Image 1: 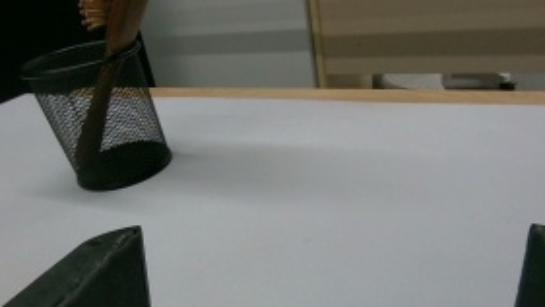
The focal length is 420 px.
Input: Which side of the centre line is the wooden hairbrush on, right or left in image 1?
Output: Left.
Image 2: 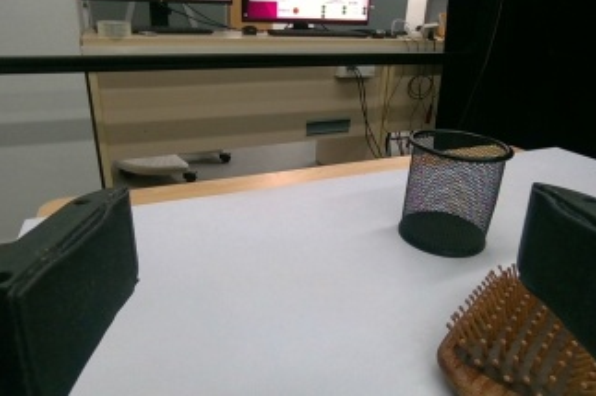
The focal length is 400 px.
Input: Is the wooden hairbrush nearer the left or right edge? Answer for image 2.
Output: Right.
